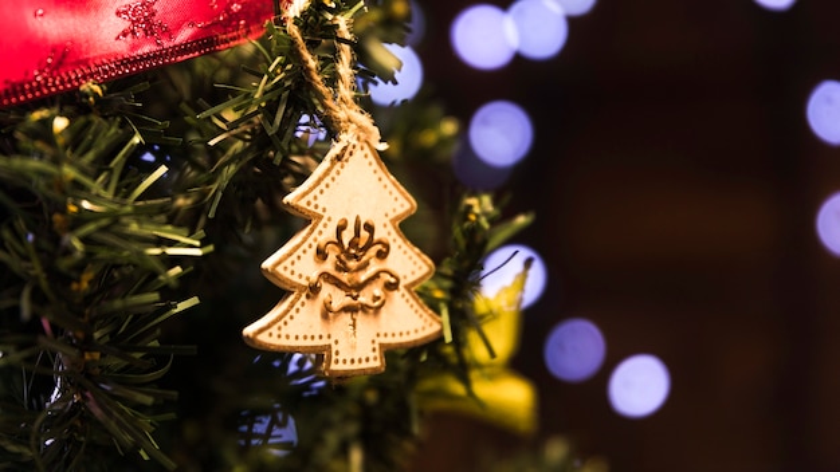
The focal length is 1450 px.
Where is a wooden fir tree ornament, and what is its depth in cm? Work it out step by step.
Position in the image: (348, 266)
Endpoints: (340, 376), (350, 73)
Apparent span = sqrt((350 - 340)^2 + (376 - 73)^2) = 303 px
Real span ≈ 8.3 cm
Depth = focal length * real span / apparent span = 1450 * 8.3 / 303 = 39.7 cm
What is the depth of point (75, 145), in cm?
35.9
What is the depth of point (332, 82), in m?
0.40
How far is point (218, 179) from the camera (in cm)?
39.3
